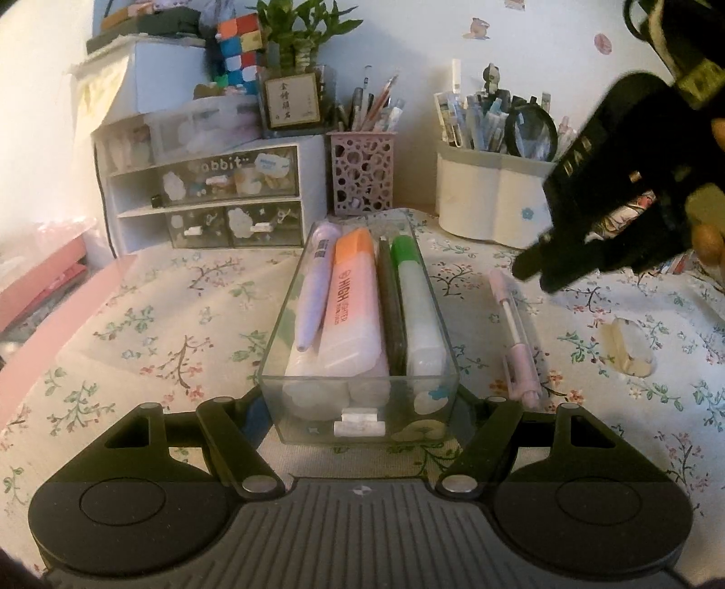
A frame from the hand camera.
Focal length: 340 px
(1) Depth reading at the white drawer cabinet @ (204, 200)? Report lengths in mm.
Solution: about 277 mm
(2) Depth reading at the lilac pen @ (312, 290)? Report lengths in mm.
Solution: about 157 mm
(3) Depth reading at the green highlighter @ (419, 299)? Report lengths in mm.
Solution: about 149 mm
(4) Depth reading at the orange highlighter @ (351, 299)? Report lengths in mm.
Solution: about 146 mm
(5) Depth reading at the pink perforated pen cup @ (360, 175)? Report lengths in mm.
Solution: about 351 mm
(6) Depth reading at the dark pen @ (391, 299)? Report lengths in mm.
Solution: about 158 mm
